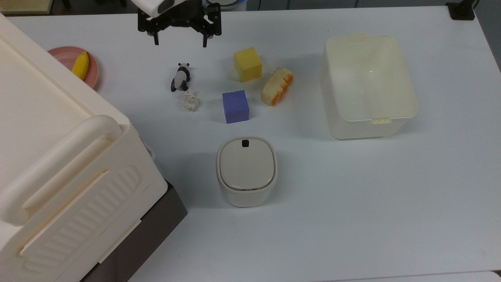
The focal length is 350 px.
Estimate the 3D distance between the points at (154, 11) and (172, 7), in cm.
5.9
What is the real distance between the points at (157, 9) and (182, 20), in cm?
12.1
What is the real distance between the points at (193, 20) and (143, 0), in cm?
14.2
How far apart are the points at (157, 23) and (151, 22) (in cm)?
2.4
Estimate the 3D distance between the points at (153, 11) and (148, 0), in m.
0.017
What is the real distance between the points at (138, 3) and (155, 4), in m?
0.024
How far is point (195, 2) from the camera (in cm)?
55.9
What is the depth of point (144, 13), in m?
0.597
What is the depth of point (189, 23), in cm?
61.6
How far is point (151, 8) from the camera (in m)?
0.490
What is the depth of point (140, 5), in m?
0.495
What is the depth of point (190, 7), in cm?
56.1
